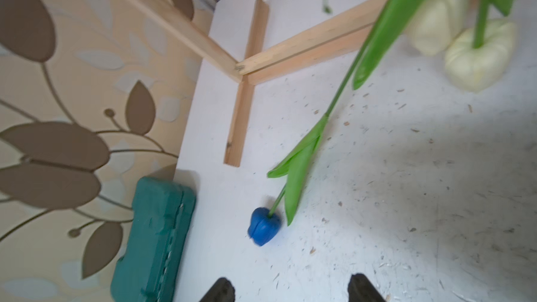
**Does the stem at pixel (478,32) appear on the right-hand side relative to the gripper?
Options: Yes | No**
Yes

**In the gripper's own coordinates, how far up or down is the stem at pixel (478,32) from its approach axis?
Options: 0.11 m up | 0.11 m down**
0.11 m up

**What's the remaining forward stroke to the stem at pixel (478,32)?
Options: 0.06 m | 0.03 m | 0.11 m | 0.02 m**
0.11 m

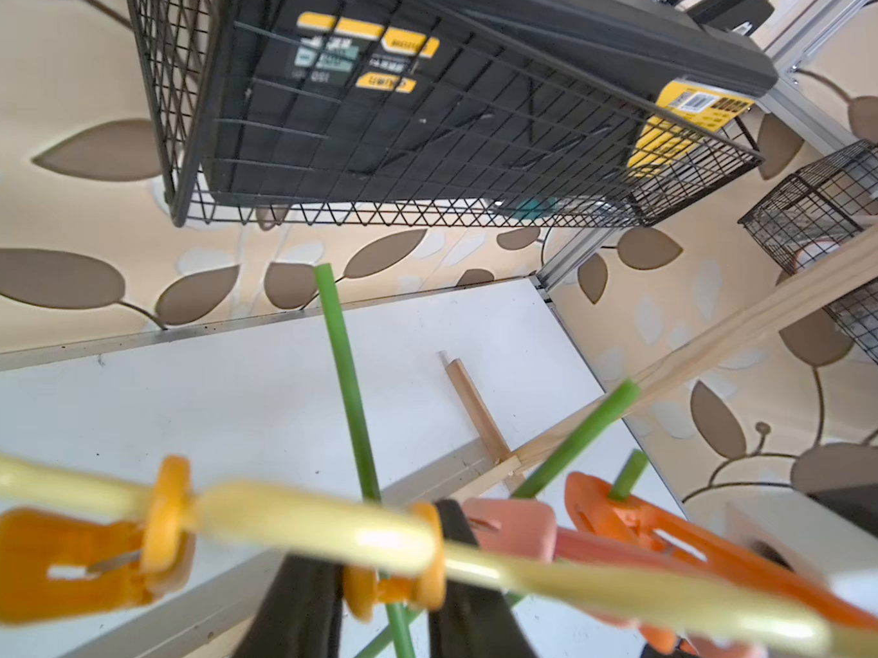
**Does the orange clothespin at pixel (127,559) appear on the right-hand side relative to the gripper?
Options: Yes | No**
No

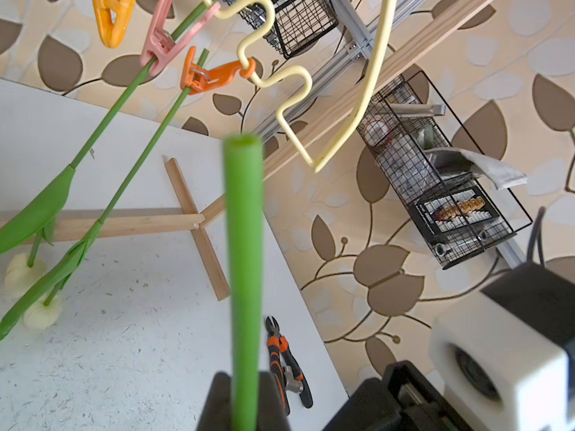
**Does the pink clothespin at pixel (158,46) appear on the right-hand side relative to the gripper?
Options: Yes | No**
No

